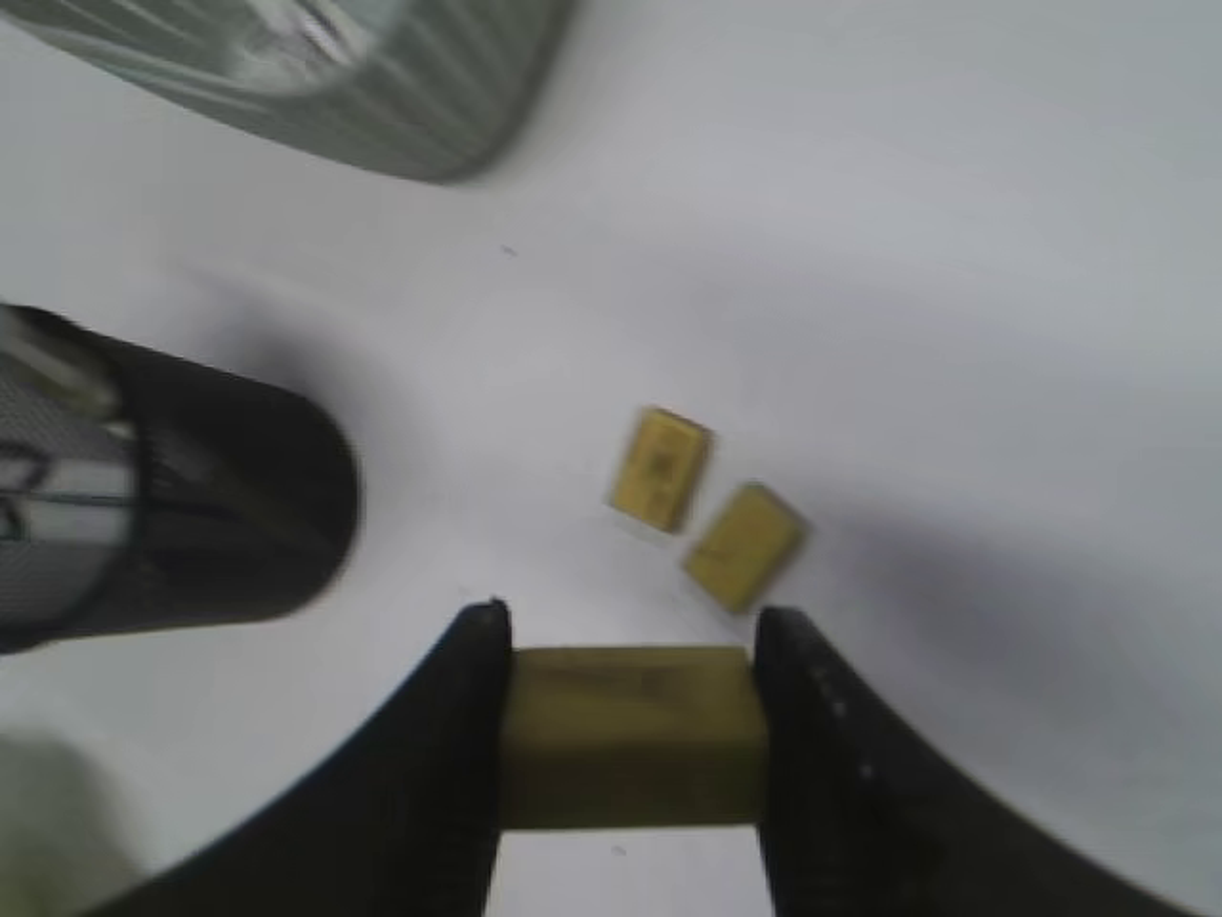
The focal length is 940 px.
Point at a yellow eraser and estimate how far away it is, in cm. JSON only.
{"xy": [632, 736], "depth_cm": 10.1}
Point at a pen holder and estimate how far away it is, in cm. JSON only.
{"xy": [172, 505], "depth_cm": 22.9}
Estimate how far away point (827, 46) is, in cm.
28.2
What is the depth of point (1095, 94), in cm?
26.4
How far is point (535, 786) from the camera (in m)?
0.101
